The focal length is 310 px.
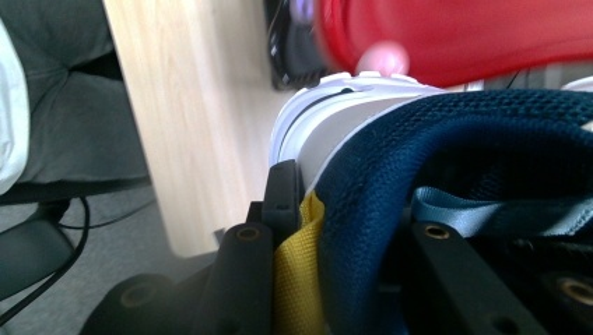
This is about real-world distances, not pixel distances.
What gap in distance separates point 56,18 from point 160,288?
2.052ft

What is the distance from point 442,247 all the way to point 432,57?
0.572ft

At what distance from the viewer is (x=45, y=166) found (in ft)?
1.768

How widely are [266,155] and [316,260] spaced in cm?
46.5

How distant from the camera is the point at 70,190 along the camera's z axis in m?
0.614

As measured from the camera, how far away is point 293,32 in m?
0.388

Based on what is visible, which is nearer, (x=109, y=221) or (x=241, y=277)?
(x=241, y=277)

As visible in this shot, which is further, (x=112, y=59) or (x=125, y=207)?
(x=125, y=207)

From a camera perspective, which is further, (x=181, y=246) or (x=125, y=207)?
(x=125, y=207)

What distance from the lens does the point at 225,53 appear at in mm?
483

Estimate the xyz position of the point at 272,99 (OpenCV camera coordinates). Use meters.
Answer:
(-0.041, -0.114, 0.514)

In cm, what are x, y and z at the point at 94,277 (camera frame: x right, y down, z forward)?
(-78.6, 43.0, 117.6)

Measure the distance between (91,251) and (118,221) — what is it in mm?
158

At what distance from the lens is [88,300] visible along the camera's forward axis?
1.194 m

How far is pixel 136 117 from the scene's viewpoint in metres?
0.476

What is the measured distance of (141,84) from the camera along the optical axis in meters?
0.467

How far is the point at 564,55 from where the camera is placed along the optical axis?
182 mm
